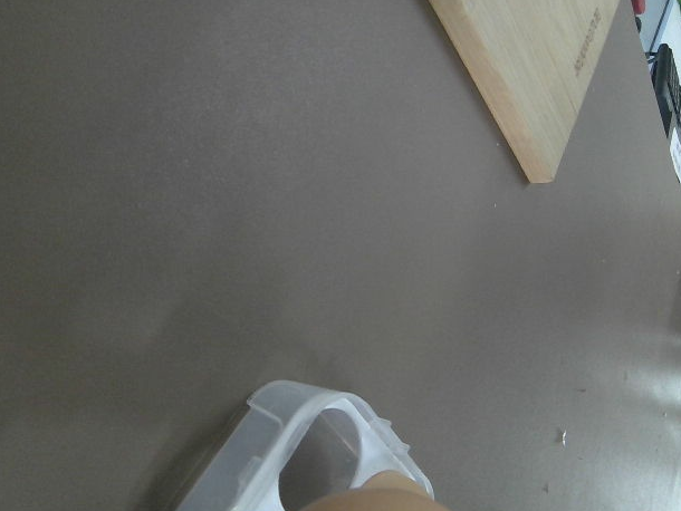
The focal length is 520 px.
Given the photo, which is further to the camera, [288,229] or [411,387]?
[411,387]

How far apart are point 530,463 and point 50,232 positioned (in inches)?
14.25

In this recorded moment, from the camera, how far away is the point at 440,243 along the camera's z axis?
29.6 centimetres

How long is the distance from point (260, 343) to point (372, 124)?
0.387ft

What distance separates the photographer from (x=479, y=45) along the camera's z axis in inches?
11.42

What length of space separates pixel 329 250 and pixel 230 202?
2.18 inches

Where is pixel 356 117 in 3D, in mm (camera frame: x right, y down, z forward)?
(8, -65, 245)

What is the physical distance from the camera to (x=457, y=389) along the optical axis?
1.026 ft

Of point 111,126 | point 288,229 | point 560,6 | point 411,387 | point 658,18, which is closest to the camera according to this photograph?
point 111,126

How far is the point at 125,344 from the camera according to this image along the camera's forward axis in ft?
0.559

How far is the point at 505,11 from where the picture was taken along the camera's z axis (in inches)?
11.95

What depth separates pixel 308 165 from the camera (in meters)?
0.225

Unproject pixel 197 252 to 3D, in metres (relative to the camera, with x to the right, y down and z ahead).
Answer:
(-0.052, -0.001, 0.189)

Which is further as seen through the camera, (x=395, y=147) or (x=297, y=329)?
(x=395, y=147)

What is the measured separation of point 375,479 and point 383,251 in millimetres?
107

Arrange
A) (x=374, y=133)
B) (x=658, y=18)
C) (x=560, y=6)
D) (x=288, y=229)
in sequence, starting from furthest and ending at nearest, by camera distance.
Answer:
(x=658, y=18) > (x=560, y=6) > (x=374, y=133) > (x=288, y=229)

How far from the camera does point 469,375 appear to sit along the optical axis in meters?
0.321

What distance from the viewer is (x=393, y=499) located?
16.3 cm

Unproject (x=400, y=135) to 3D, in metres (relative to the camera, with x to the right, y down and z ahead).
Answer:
(0.031, -0.062, 0.267)

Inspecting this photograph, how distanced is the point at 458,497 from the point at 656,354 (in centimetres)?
41.7

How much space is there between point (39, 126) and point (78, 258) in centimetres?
4.0

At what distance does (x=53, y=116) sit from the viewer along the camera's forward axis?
15.4 centimetres

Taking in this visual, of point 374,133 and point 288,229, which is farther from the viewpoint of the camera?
point 374,133
